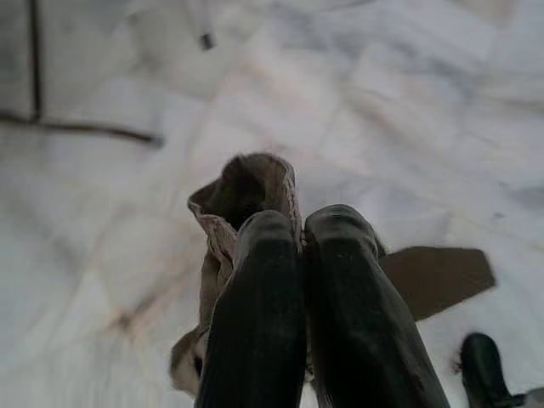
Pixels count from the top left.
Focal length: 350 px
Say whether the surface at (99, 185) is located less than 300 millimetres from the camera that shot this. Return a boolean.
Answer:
False
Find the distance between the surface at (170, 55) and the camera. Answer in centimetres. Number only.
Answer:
80.6
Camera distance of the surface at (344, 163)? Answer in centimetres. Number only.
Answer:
73.5
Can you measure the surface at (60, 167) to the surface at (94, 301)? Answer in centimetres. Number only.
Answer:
33.2
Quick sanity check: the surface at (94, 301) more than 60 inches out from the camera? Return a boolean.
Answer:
False
